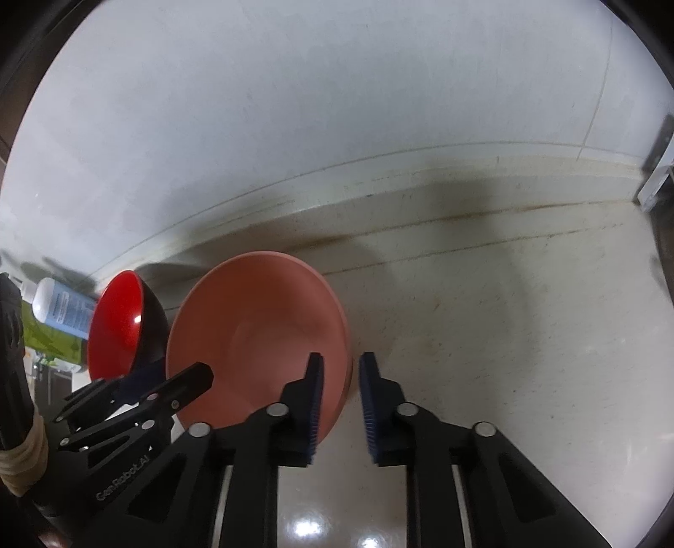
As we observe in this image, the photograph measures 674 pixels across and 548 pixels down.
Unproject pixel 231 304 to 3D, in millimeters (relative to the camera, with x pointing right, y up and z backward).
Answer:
(-76, -10, -169)

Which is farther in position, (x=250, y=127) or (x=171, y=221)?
(x=171, y=221)

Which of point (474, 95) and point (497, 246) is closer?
point (474, 95)

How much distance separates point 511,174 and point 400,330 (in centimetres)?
14.0

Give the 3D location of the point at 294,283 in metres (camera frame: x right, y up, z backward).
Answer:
(-0.029, 0.004, -0.159)

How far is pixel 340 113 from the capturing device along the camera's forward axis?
0.118 metres

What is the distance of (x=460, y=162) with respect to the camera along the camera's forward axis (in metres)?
0.146

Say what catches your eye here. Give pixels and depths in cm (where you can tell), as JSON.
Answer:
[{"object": "tabletop", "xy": [506, 337], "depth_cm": 14.6}, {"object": "blue-labelled bottle", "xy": [63, 310]}]

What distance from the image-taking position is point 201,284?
15.6cm

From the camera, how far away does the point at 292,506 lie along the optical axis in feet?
0.441

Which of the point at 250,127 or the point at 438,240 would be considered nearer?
the point at 250,127

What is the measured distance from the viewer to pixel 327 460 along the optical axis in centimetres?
14.5

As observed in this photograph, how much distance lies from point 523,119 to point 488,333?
0.148m

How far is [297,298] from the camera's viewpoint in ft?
0.538

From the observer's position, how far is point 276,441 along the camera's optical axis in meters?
0.067

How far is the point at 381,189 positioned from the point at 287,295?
9.3 cm

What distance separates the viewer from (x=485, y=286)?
0.163 meters

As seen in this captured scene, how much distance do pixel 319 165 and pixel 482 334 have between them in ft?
0.502
